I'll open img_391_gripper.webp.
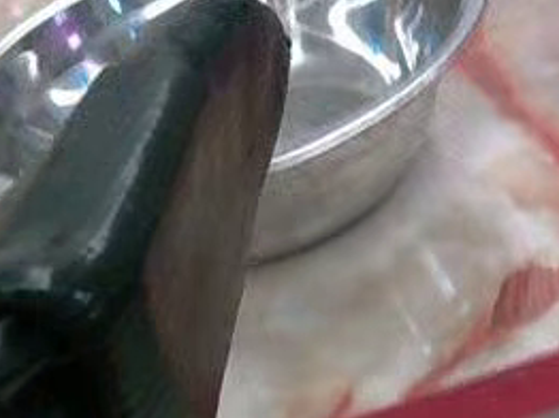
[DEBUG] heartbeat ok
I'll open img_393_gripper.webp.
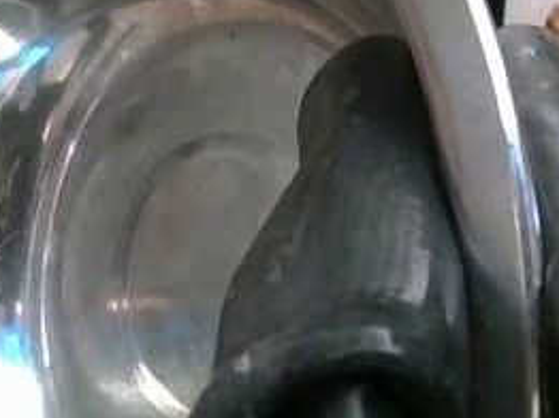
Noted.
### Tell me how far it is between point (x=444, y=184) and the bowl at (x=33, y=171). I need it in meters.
They're about 0.105m apart.

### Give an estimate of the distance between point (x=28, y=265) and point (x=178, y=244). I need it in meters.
Somewhere around 0.029m.

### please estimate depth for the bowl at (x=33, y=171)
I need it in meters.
The camera is 0.152m from the bowl at (x=33, y=171).

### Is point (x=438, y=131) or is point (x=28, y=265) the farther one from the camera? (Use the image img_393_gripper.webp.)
That's point (x=28, y=265).

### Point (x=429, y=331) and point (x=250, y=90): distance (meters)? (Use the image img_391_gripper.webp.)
About 0.138m, straight-line.

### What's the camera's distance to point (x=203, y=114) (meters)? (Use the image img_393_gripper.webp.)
0.136m from the camera.

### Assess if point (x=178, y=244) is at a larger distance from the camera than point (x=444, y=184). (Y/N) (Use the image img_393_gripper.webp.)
Y

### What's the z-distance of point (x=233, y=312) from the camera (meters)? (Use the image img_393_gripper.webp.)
Close to 0.064m.

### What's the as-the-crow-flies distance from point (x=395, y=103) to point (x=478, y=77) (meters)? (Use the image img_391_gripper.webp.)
approx 0.084m

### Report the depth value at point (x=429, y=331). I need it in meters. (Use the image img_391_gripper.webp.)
About 0.211m.

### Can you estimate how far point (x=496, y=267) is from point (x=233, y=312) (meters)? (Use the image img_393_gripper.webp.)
0.019m

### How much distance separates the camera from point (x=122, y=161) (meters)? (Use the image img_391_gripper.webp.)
Point (x=122, y=161) sits about 0.064m away.

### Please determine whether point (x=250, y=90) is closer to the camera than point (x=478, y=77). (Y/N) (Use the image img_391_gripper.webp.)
Y

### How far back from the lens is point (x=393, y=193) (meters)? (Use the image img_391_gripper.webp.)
Roughly 0.248m.

